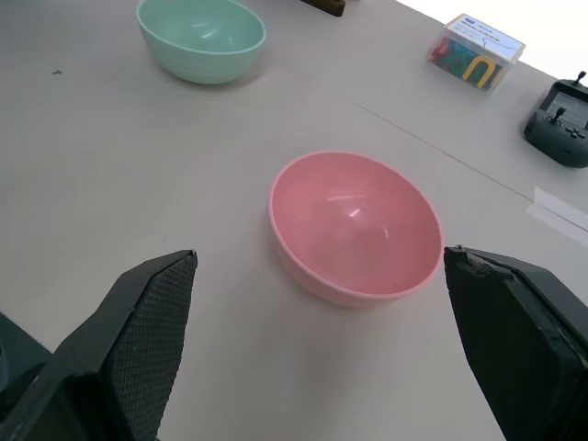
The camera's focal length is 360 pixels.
**Question:** Of the pink bowl @ column 356, row 227 and the surface at column 272, row 151, which lies nearer to the camera?
**Answer:** pink bowl @ column 356, row 227

**Question:** Relative to the surface at column 215, row 87, how far back does the surface at column 480, row 79 sit in cm?
**Answer:** 15.1

**Question:** How far into the scene is the surface at column 390, row 227, counting from the camera in cm?
**Answer:** 30.9

**Question:** Where along the depth axis is the surface at column 477, row 184, counting from the camera in cm?
**Answer:** 40.9

**Question:** Which one is deeper in the image, the surface at column 562, row 88 or the surface at column 222, row 412?
**Answer:** surface at column 562, row 88

**Question:** From the pink bowl @ column 356, row 227, how far is the surface at column 215, row 87 in cm?
**Answer:** 22.7

